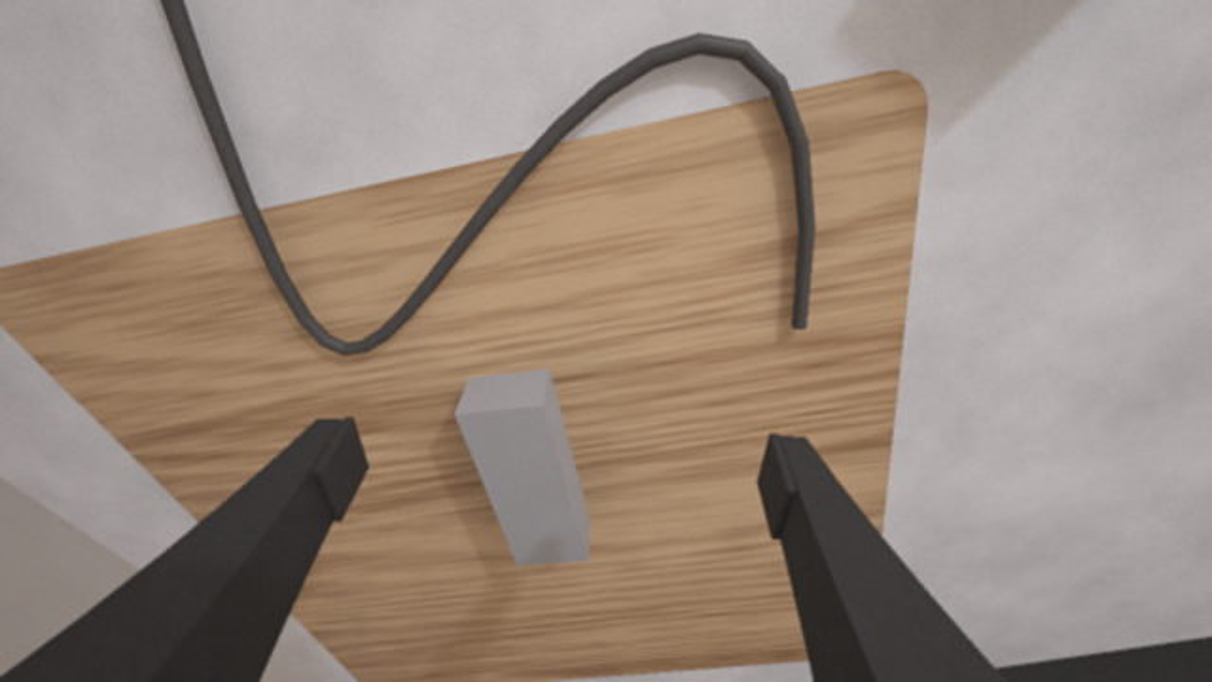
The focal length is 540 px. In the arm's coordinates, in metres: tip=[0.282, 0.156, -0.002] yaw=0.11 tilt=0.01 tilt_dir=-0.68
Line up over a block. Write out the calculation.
Block: pixel (527, 465)
Going straight down, the gripper lands at: (583, 279)
Gap right in the image ≈ -0.020 m
Gap up in the image ≈ -0.069 m
Image right, in the arm's axes = (cos(yaw), sin(yaw)) = (cos(0.11), sin(0.11)) = (0.994, 0.110)
Image up, in the arm's axes = (-sin(yaw), cos(yaw)) = (-0.110, 0.994)
Move = gap right × image right + gap up × image up = -0.020 × (0.994, 0.110) + (-0.069) × (-0.110, 0.994) = (-0.012, -0.071) m
New position = tip + move = (0.282, 0.156) + (-0.012, -0.071) = (0.270, 0.085) m
Length of the move = √((-0.012)² + (-0.071)²) = 0.072 m
Lined up already (within 0.02 m)? 0.072 ≥ 0.02, so no
